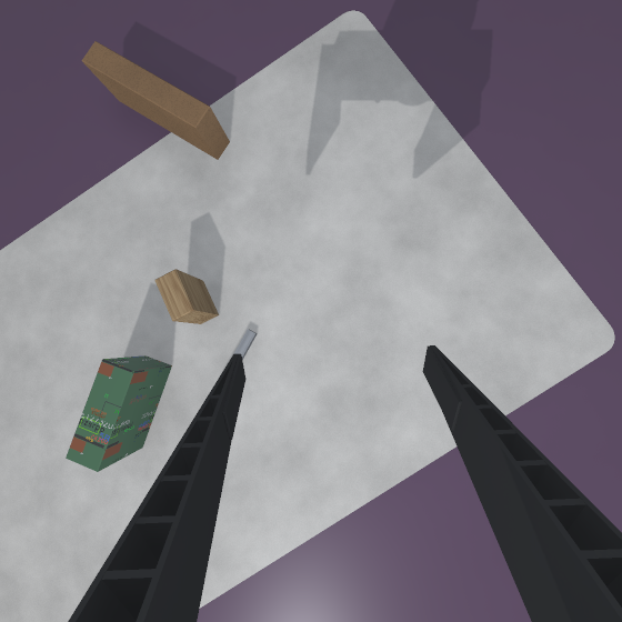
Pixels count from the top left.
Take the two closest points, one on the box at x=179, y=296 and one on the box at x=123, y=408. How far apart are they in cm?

4.6 centimeters

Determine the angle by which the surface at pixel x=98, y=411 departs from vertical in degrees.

90°

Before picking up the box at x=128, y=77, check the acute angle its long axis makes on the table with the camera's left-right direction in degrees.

33°

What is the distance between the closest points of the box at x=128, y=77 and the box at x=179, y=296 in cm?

11.8 centimeters

